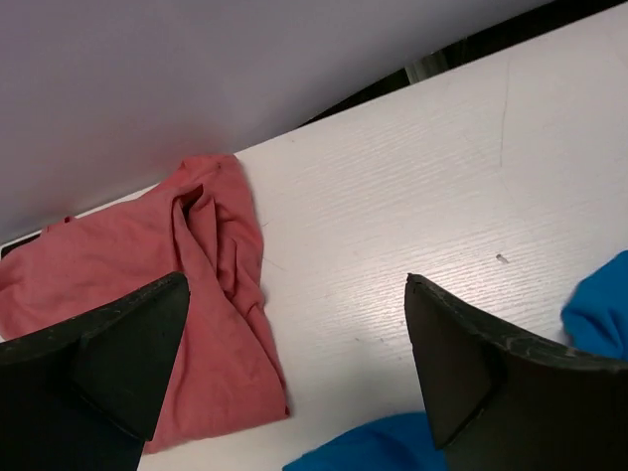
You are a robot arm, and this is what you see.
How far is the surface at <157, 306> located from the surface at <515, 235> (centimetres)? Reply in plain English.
The distance is about 26.7 cm.

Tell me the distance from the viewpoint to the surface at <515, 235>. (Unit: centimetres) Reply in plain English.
Looks like 29.5 cm.

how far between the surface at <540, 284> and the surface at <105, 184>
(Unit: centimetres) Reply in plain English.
I'd say 40.3 cm.

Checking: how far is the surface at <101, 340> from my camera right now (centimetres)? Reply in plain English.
I'd estimate 8.8 cm.

